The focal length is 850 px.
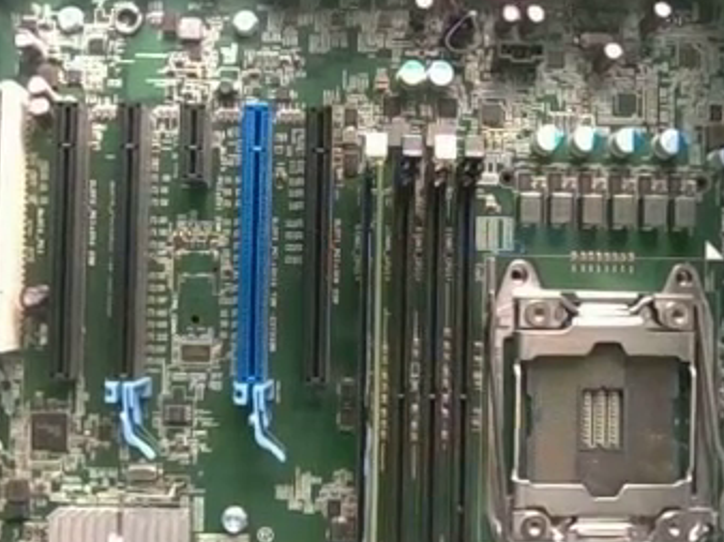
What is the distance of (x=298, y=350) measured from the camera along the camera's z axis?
28.3 centimetres

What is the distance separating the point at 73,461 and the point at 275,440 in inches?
2.67

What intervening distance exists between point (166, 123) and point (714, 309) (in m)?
0.20

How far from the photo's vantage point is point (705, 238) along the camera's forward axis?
0.948 feet

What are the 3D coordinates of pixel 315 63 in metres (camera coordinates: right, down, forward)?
(-0.016, -0.071, 0.286)

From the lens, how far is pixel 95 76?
284mm

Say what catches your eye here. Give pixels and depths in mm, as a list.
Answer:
- board (189, 300): 283 mm
- socket (598, 410): 284 mm

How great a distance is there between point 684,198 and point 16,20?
0.23m

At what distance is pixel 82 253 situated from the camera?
27.8 centimetres

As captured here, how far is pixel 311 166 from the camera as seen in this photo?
0.912 ft

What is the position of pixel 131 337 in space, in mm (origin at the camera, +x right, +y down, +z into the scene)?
(-74, 21, 272)

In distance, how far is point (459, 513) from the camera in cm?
28.1

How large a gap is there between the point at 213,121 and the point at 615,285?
0.15 metres

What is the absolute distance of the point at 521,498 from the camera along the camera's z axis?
0.28 metres

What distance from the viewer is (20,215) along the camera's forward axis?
0.28 meters
